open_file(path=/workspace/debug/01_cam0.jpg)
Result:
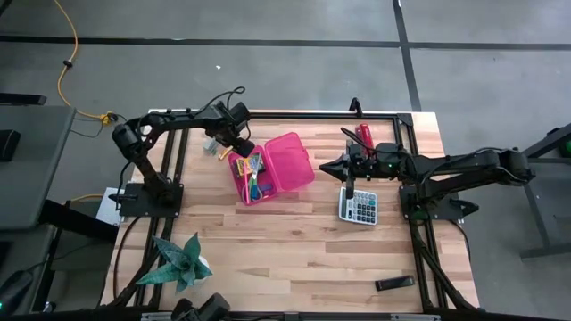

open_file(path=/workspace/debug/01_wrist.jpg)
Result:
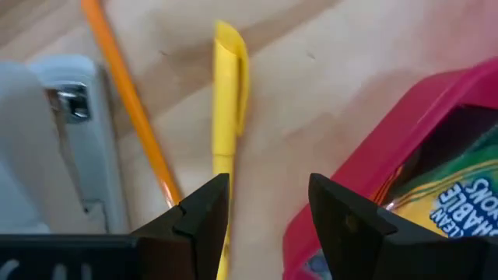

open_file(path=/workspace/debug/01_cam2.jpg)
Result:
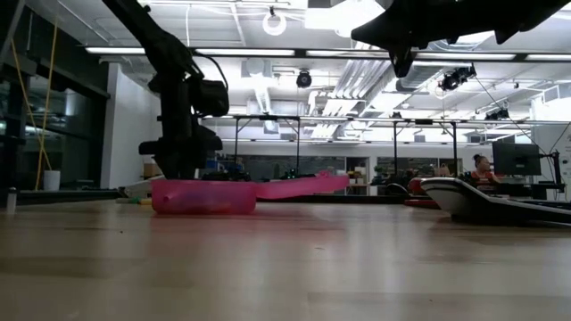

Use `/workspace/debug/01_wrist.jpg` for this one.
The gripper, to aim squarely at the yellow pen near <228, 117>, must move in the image up.
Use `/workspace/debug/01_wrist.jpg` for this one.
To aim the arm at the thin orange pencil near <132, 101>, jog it 70 mm to the left and 31 mm up.
